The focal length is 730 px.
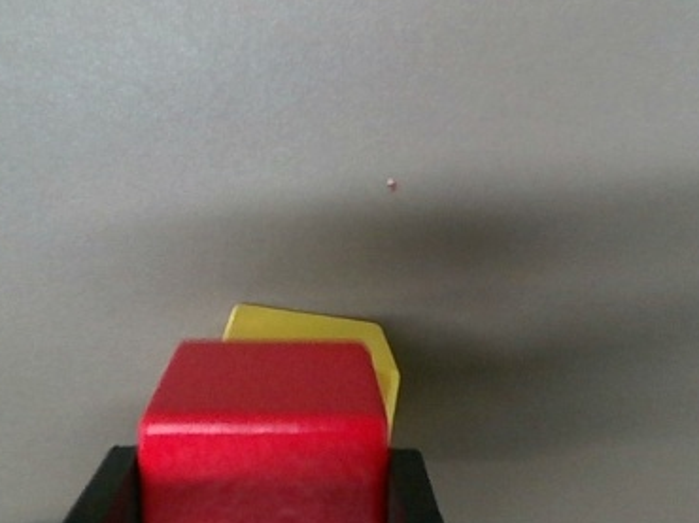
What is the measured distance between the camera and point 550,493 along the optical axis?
0.841ft

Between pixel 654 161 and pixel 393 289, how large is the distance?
0.093 metres

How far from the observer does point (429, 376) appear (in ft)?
0.803

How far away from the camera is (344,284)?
9.33 inches

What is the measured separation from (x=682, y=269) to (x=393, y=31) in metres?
0.122

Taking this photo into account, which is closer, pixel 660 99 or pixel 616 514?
pixel 660 99

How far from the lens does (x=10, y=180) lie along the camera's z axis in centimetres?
22.3

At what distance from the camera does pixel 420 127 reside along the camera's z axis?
0.229m

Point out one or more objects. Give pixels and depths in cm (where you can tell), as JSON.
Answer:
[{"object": "red block", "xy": [263, 512], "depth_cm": 15.0}, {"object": "yellow block", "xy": [325, 329]}]

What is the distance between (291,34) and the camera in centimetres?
22.0

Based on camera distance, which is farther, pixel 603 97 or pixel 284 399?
pixel 603 97

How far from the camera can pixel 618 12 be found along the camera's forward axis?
226mm

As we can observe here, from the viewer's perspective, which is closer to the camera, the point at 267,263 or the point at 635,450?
the point at 267,263

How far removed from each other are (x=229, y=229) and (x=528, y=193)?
0.096 metres

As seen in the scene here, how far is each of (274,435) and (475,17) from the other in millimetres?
144

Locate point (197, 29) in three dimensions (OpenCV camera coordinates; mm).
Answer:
(-47, -71, 218)

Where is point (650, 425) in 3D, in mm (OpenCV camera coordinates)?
(101, 55, 254)

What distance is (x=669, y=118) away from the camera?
0.767 ft
